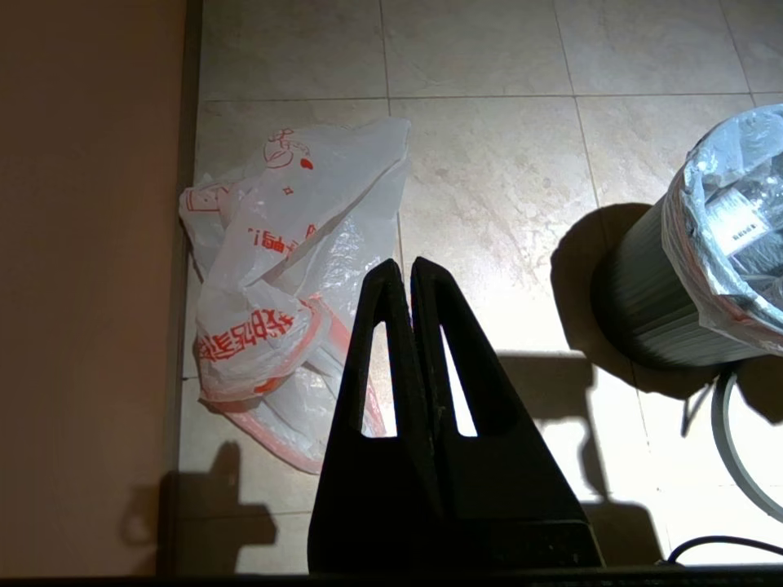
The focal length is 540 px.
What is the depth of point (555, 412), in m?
0.759
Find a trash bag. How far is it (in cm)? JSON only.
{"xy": [291, 227], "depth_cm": 55.8}
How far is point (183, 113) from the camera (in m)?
0.835
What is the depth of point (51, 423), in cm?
39.2
